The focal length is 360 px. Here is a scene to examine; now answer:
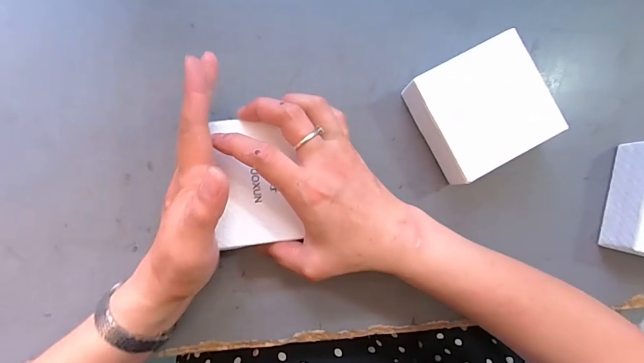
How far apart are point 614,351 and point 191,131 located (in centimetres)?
30.8

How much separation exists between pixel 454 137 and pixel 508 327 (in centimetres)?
13.9

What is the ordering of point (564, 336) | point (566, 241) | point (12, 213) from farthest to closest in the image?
point (566, 241) > point (12, 213) > point (564, 336)

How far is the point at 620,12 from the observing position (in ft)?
1.066

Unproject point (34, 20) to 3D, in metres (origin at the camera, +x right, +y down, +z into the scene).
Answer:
(-0.236, -0.132, 0.297)

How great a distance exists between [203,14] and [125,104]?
0.326ft

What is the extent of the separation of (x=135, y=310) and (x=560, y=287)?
289mm

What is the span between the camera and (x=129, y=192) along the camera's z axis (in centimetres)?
29.5

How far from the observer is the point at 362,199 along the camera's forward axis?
0.248m

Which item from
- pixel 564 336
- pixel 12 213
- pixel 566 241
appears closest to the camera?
pixel 564 336

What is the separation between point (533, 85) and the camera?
0.923ft

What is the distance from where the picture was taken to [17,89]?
0.295 metres

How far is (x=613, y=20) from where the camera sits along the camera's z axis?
1.064 ft

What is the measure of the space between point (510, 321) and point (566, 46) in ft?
0.793

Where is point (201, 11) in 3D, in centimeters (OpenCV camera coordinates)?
(-10.2, -14.4, 30.7)

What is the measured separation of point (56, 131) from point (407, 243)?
29.2cm

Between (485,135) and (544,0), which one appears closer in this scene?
(485,135)

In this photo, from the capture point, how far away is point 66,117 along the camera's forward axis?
297 millimetres

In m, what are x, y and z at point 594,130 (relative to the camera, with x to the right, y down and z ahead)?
(0.240, -0.045, 0.319)

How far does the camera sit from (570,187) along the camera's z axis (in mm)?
317

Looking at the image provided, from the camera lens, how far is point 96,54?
29.8 centimetres

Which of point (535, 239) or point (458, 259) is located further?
point (535, 239)
